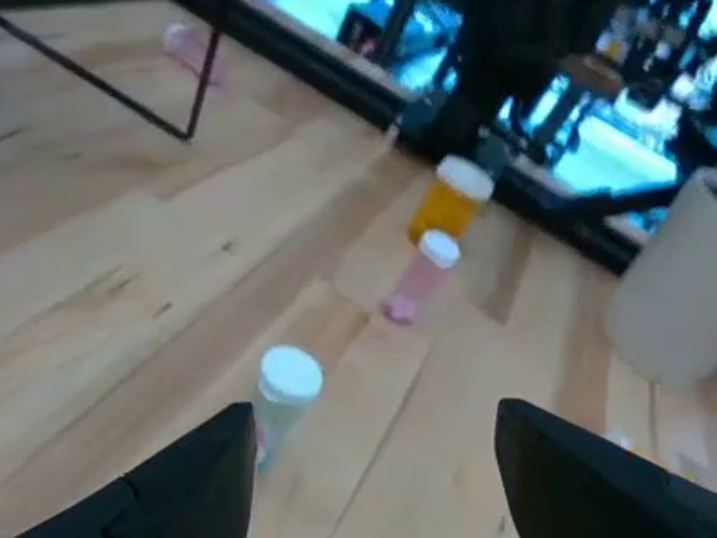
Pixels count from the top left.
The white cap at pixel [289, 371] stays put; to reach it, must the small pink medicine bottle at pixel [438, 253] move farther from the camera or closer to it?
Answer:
closer
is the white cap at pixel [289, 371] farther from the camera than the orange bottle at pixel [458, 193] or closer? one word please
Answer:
closer
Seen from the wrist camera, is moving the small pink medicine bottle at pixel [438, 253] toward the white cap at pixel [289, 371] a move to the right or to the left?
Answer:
left
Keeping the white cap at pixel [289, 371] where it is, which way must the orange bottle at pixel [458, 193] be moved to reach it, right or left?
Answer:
left
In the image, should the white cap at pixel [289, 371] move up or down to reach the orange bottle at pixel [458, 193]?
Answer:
up
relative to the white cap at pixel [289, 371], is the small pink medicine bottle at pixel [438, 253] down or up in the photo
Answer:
up
